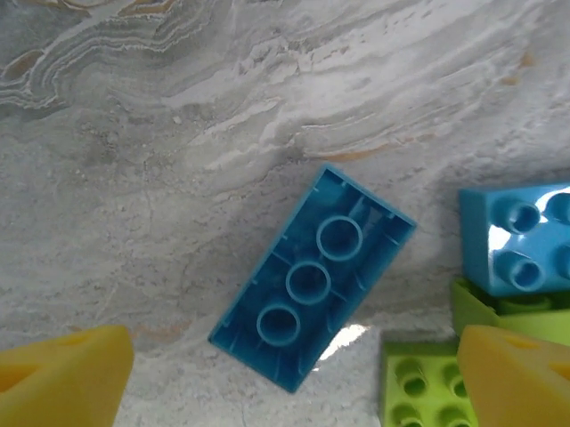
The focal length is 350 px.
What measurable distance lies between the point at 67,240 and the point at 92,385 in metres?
0.07

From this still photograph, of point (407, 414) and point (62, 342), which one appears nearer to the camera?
point (62, 342)

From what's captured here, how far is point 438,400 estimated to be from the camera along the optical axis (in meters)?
0.12

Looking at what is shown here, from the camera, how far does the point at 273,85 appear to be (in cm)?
11.6

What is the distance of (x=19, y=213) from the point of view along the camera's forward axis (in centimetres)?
12.7

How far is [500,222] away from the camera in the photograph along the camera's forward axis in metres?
0.10

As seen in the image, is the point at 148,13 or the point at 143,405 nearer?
the point at 148,13

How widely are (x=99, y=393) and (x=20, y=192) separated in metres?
0.09

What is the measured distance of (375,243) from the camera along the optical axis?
0.344 ft

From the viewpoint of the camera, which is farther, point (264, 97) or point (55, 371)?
point (264, 97)

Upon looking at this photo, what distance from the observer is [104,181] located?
124mm

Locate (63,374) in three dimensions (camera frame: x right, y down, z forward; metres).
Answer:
(-0.044, 0.031, 0.067)

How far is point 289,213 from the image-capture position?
4.79 inches

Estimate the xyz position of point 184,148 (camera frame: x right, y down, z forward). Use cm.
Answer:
(-3.6, -2.3, 12.1)

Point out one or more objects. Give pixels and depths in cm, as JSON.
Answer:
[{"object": "upside-down dark blue brick", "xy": [312, 276], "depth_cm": 10.9}]

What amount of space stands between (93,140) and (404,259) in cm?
11.7

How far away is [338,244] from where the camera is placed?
107mm
